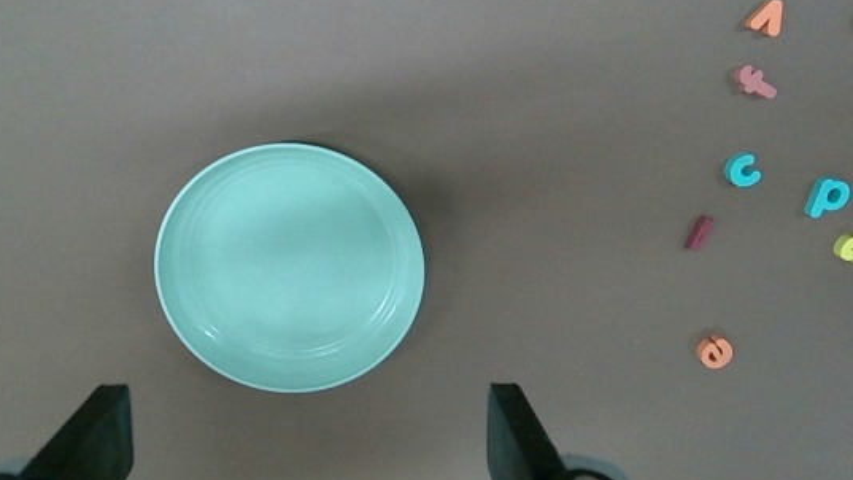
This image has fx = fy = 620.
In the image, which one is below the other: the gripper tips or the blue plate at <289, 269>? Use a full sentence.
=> The gripper tips appear below the blue plate at <289, 269> in the image.
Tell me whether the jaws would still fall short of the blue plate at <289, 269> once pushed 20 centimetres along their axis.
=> Yes
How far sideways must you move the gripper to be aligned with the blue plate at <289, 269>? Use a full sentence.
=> Lining my fingers up with the blue plate at <289, 269> takes a sideways move of 3.6 centimetres left.
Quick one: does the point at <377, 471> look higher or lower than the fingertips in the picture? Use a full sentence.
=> The point at <377, 471> is lower in the picture.
